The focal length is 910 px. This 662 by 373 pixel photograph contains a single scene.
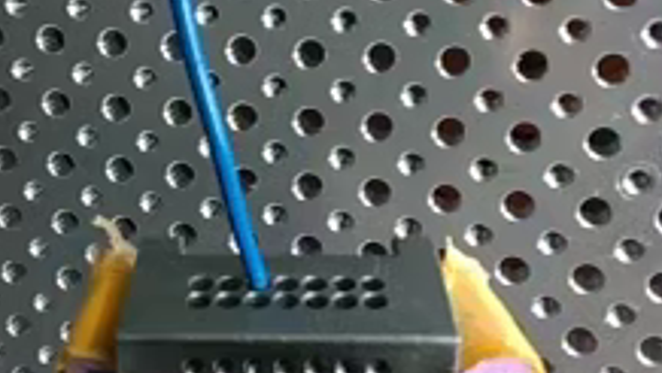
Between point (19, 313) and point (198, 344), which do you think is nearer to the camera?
point (198, 344)

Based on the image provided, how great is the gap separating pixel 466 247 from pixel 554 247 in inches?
0.96

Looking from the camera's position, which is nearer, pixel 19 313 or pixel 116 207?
pixel 116 207

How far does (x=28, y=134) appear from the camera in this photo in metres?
0.285

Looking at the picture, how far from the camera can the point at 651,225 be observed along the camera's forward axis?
0.840 feet

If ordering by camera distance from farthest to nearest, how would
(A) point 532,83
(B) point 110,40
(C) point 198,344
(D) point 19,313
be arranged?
1. (D) point 19,313
2. (B) point 110,40
3. (A) point 532,83
4. (C) point 198,344

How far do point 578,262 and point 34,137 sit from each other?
16.8 centimetres

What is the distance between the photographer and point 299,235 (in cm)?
27.7

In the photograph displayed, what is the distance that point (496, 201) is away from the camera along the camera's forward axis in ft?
0.859

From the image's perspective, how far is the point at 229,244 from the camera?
284 mm

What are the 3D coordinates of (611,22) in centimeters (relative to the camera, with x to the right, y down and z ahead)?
(7.2, -4.2, 23.9)

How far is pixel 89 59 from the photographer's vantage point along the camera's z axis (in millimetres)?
270

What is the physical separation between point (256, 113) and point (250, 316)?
165mm

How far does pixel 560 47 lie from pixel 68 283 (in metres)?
0.173

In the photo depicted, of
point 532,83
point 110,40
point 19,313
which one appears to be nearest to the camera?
point 532,83

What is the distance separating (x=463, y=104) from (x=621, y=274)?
6.5 cm

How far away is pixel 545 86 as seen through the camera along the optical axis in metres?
0.248

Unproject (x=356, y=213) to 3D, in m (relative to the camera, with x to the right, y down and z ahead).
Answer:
(0.008, 0.008, 0.271)

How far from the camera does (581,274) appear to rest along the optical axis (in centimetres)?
26.8

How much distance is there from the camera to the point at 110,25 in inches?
10.42

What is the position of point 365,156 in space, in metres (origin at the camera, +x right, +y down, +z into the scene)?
(0.010, -0.009, 0.264)

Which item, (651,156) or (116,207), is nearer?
(651,156)

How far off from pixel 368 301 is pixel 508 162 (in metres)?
0.155
